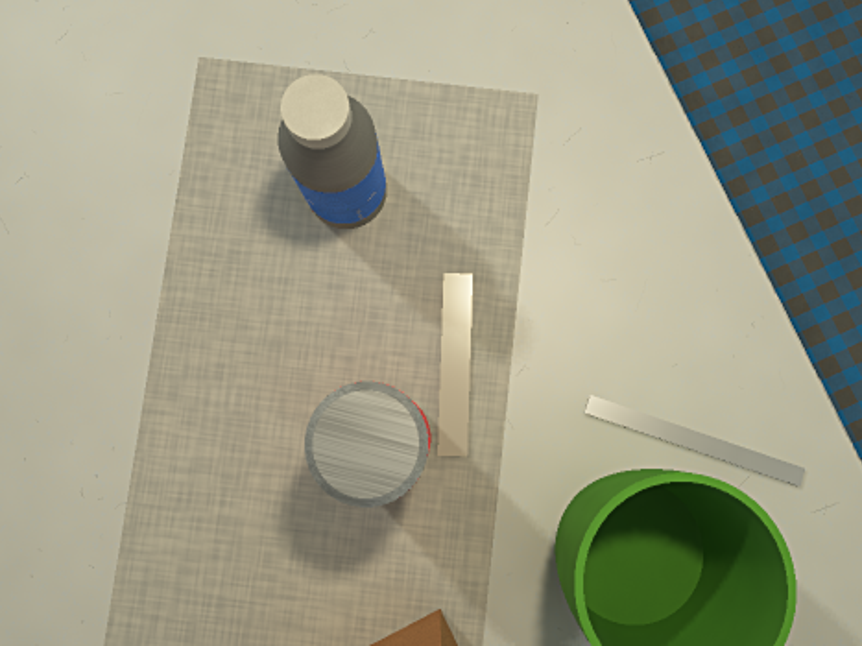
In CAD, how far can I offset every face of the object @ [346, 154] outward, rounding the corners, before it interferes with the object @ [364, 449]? 9.7 centimetres
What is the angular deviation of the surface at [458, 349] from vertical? 90 deg
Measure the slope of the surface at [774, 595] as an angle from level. 90 deg
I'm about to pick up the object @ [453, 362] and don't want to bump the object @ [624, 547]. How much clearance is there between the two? 6.2 centimetres
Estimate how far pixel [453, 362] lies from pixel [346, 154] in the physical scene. 15.1 centimetres
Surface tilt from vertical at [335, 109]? 90 deg
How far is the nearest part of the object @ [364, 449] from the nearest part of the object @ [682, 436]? 8.9 centimetres
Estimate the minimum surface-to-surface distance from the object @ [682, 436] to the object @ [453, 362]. 6.6 centimetres
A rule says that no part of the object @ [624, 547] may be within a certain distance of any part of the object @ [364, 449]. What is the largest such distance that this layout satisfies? 7.7 centimetres
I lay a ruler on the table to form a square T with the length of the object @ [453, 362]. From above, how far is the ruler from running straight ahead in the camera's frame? 88 deg
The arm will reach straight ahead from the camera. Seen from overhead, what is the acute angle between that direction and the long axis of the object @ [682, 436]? 68 deg
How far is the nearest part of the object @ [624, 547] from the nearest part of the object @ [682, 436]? 2.1 centimetres
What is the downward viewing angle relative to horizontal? 84 deg
